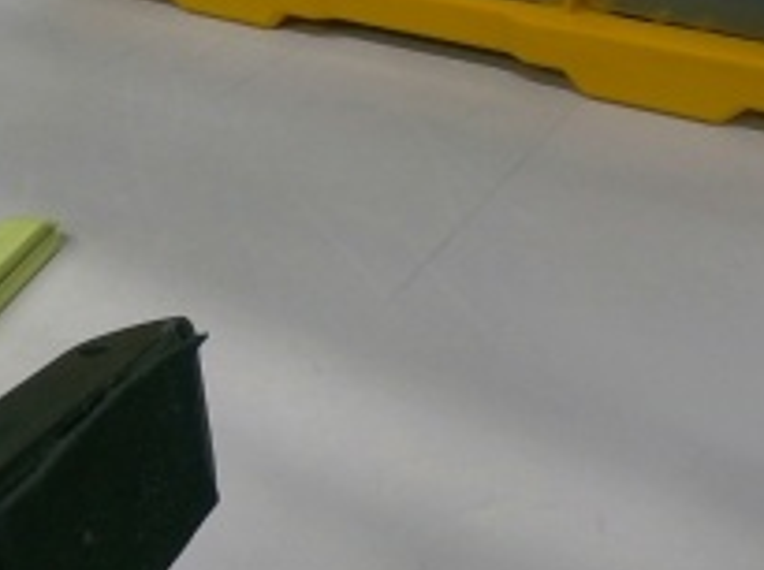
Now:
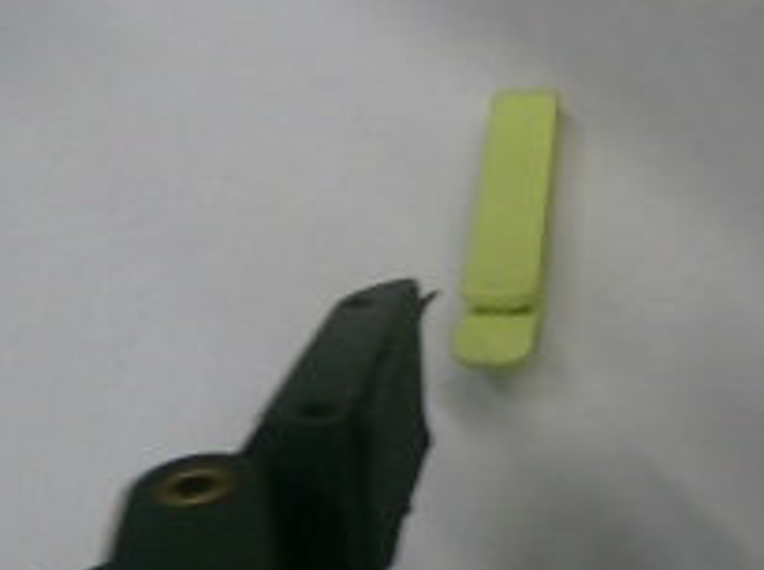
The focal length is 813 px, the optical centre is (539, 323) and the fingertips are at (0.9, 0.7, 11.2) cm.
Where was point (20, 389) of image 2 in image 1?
out of view
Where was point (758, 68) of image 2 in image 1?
[185, 187]
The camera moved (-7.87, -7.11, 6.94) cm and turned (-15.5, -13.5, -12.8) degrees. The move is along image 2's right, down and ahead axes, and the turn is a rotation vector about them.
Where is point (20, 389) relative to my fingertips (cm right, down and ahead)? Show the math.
Match in image 1: out of view, so can't triangulate
Depth ≈ 14.2 cm
Right of the camera = (x - centre x) * depth / focal length = (20 - 539) * 14.2 / 813 = -9.1 cm
Down from the camera = (y - centre y) * depth / focal length = (389 - 323) * 14.2 / 813 = 1.2 cm
From the fingertips = (right, down, depth) - fingertips = (-9.1, 1.2, 14.2) - (0.9, 0.7, 11.2) = (-10.0, 0.5, 3.0) cm
Would closing now pinch that exact spot? no
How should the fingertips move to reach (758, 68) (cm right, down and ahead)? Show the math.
Match in image 1: (185, 187)
Lens distortion: small
With the camera's turn undone = (185, 187) rotated by (15.5, 13.5, 12.8) degrees = (436, -95)
Shift in x = 436 - 758 = -322 px
Pixels from centre = 436 - 539 = -103 px
Depth = (focal length * move right - pixels from centre * move ahead) / shift = (813 * (-7.87) - (-103) * 6.94) / (-322) = (-6398.31 - (-714.82)) / (-322) = -5683.49 / (-322) = 17.7 cm
Right of the camera = (x - centre x) * depth / focal length = (758 - 539) * 17.7 / 813 = 4.8 cm
Down from the camera = (y - centre y) * depth / focal length = (68 - 323) * 17.7 / 813 = -5.6 cm
From the fingertips = (right, down, depth) - fingertips = (4.8, -5.6, 17.7) - (0.9, 0.7, 11.2) = (3.9, -6.3, 6.5) cm
Would closing now pinch that exact spot? no
